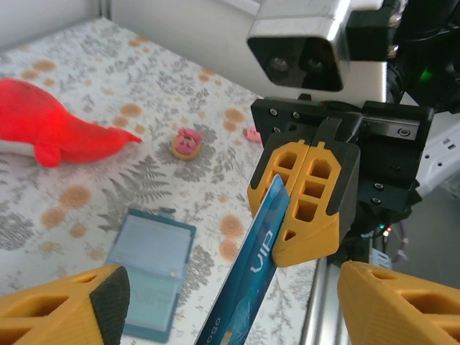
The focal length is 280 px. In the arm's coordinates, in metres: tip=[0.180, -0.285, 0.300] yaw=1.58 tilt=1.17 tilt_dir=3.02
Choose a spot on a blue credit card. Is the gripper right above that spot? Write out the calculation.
Blue credit card: pixel (237, 305)
Where the gripper would land: (218, 296)
Offset right in the image ≈ 0.012 m
Offset up in the image ≈ 0.002 m
Image right, in the arm's axes = (cos(yaw), sin(yaw)) = (cos(1.58), sin(1.58)) = (-0.009, 1.000)
Image up, in the arm's axes = (-sin(yaw), cos(yaw)) = (-1.000, -0.009)
Move = offset right · image right + offset up · image up = 0.012 · (-0.009, 1.000) + 0.002 · (-1.000, -0.009) = (-0.002, 0.012) m
New position = tip + move = (0.180, -0.285) + (-0.002, 0.012) = (0.178, -0.273) m
Distance to move = √((-0.002)² + 0.012²) = 0.012 m
Lined up (within 0.02 m)? 0.012 < 0.02, so yes
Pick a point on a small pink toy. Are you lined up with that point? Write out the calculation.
Small pink toy: pixel (185, 146)
Where the gripper would land: (218, 296)
Offset right in the image ≈ -0.007 m
Offset up in the image ≈ 0.319 m
Image right, in the arm's axes = (cos(yaw), sin(yaw)) = (cos(1.58), sin(1.58)) = (-0.009, 1.000)
Image up, in the arm's axes = (-sin(yaw), cos(yaw)) = (-1.000, -0.009)
Move = offset right · image right + offset up · image up = -0.007 · (-0.009, 1.000) + 0.319 · (-1.000, -0.009) = (-0.319, -0.010) m
New position = tip + move = (0.180, -0.285) + (-0.319, -0.010) = (-0.139, -0.295) m
Distance to move = √((-0.319)² + (-0.010)²) = 0.319 m
Lined up (within 0.02 m)? 0.319 ≥ 0.02, so no
